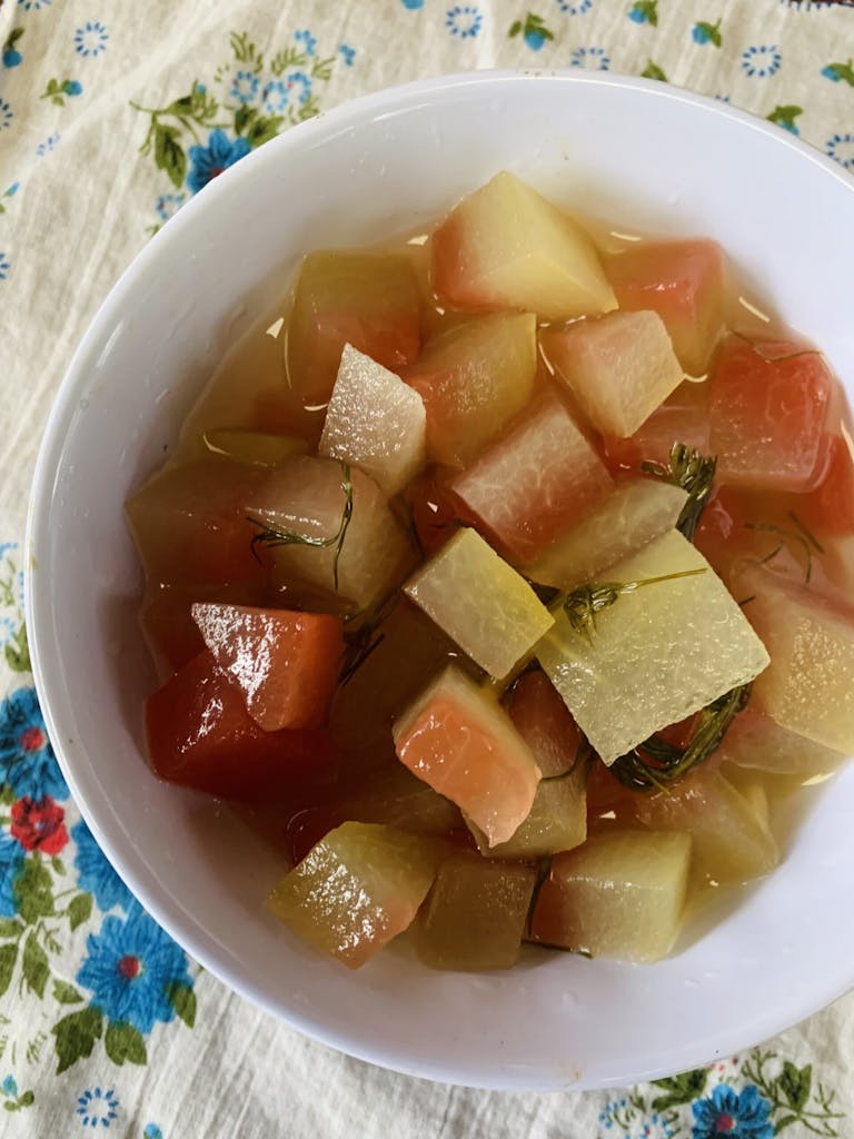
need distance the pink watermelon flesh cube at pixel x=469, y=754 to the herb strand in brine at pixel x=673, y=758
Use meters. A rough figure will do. About 0.04m
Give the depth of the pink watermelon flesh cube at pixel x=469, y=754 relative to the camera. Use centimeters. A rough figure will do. About 25cm
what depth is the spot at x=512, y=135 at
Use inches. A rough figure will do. About 11in
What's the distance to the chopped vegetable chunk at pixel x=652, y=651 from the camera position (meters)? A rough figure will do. About 0.26m
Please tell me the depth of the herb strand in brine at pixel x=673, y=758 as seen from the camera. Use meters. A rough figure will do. About 0.27m
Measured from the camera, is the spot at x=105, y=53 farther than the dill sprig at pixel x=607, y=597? Yep
